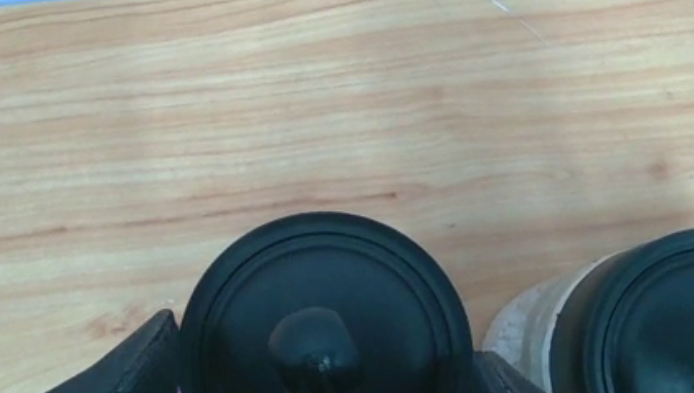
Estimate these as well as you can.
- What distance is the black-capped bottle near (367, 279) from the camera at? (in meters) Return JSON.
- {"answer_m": 0.132}
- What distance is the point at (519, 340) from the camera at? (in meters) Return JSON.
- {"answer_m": 0.198}
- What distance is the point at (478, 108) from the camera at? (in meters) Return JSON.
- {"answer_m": 0.280}
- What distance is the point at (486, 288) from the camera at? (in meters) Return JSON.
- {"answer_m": 0.263}
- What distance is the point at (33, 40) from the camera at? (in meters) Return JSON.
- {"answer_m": 0.282}
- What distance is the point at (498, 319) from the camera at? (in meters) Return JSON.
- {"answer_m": 0.251}
